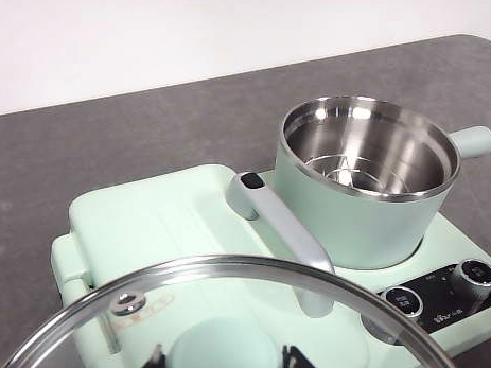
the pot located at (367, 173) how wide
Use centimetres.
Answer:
14.3 centimetres
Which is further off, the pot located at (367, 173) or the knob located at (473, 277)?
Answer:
the pot
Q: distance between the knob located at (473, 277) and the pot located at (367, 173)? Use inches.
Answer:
5.8 inches
